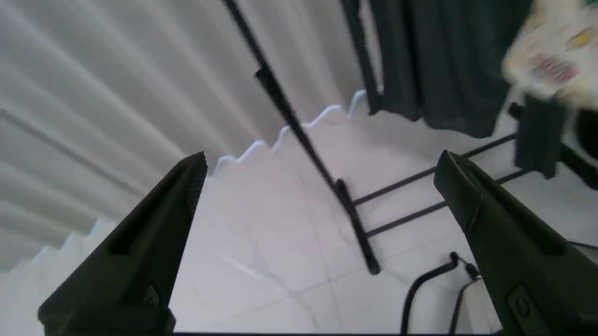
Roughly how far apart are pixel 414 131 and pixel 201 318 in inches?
45.25

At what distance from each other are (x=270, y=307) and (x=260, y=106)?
2.881 ft

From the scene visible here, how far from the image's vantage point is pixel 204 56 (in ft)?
3.91

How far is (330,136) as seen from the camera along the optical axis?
4.766 feet

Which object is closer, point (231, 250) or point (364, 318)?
point (364, 318)

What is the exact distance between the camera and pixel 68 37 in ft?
3.30

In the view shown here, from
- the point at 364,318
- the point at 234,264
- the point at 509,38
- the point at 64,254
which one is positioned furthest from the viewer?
the point at 64,254

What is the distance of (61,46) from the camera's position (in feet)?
3.31

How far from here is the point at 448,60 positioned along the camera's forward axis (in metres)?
0.67

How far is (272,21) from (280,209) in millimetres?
769

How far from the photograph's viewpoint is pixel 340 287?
1.04 m

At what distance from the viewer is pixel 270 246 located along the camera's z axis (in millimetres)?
1234

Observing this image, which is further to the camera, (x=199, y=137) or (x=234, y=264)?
(x=199, y=137)

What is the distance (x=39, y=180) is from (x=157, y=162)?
49.1 centimetres

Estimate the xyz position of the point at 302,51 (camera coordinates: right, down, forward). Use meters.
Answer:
(0.023, -0.508, 1.292)

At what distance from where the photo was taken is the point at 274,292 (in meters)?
1.12

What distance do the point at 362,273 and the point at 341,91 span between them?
32.25 inches

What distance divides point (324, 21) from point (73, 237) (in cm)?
180.3

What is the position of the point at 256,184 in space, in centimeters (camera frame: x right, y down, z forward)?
(-19.4, 6.8, 145.8)

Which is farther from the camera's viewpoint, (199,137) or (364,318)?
(199,137)

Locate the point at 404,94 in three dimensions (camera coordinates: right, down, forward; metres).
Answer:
(0.286, -0.202, 0.803)

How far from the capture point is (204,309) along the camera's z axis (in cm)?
118.7

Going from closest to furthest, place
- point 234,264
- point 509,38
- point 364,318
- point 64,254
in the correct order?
point 509,38
point 364,318
point 234,264
point 64,254
